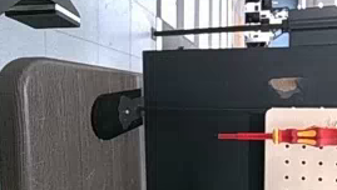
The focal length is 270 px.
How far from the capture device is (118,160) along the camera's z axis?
0.52 metres

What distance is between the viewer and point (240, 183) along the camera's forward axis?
0.53 metres

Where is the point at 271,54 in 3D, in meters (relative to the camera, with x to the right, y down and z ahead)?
(0.201, -0.080, 0.514)

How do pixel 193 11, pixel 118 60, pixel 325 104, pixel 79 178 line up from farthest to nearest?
pixel 193 11
pixel 118 60
pixel 325 104
pixel 79 178

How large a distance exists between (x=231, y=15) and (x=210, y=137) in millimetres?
3729

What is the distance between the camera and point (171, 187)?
58.4 cm

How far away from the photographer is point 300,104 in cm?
49.2

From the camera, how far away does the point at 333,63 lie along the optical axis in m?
0.47

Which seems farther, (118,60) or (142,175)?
(118,60)

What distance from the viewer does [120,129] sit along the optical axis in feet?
1.69

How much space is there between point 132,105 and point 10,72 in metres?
0.24

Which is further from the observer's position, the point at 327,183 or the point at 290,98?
the point at 290,98

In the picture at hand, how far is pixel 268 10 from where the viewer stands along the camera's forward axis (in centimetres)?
397.7

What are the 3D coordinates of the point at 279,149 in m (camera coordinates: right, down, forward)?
(0.206, 0.101, 0.474)

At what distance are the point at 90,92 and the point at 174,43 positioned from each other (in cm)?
204.8

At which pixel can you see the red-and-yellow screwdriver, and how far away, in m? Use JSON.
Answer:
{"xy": [294, 137], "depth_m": 0.413}

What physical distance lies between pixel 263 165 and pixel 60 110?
37.8cm

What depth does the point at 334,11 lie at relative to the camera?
157.8 cm
